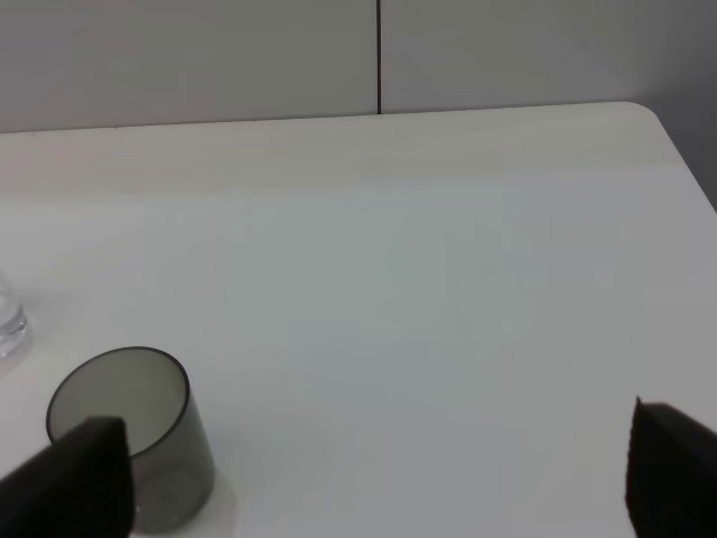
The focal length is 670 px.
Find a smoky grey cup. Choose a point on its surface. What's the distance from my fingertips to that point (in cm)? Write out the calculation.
Where the fingertips would meet: at (382, 447), depth ≈ 12.0 cm
Smoky grey cup: at (139, 437), depth ≈ 39.5 cm
Ahead = object depth - fingertip depth = 39.5 - 12.0 = 27.5 cm
Right of the fingertips ≈ -13.1 cm
Down from the fingertips ≈ 6.4 cm
Total distance = √(ahead² + right² + down²) = √(27.5² + (-13.1)² + 6.4²) = 31.1 cm
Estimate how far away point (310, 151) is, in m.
0.657
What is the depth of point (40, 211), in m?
0.607
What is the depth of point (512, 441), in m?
0.421
